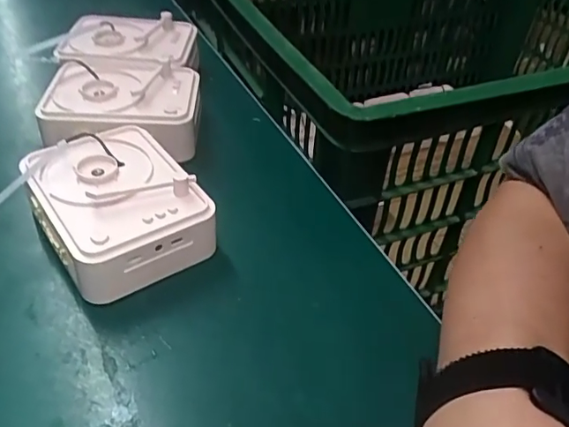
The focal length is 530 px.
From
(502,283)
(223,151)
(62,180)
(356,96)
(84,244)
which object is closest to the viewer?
(502,283)

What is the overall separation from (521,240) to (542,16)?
804 mm

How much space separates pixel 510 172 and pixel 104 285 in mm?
256

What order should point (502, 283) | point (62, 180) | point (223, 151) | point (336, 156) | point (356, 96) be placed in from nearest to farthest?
point (502, 283) < point (62, 180) < point (336, 156) < point (223, 151) < point (356, 96)

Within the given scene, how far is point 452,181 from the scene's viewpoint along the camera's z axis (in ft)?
1.63

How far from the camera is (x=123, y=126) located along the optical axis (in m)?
0.41

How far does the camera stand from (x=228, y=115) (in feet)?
1.69

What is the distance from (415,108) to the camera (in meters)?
0.40

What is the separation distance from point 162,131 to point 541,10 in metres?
0.80

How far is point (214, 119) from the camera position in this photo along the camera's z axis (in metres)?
0.50

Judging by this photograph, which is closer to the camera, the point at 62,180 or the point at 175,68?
the point at 62,180

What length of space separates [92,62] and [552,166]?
0.40 meters

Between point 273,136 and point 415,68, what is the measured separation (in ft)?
2.01

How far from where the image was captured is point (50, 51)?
0.50m

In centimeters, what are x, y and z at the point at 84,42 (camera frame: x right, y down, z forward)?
(-19.5, -16.6, 51.3)

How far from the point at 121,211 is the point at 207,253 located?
0.217ft

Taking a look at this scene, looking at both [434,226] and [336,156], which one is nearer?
[336,156]

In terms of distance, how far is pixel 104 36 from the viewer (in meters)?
0.52

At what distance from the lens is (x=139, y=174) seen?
1.230ft

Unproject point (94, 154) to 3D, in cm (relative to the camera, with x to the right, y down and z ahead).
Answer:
(-13.9, -4.3, 38.7)

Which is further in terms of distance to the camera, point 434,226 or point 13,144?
point 434,226

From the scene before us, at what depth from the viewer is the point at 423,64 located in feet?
3.33

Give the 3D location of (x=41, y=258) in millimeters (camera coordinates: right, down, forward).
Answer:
(-161, 30, 348)
